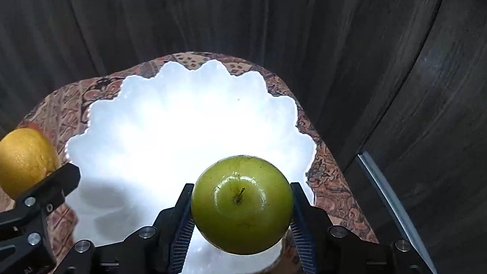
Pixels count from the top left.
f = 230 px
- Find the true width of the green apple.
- About 4.3cm
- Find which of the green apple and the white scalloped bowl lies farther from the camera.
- The white scalloped bowl
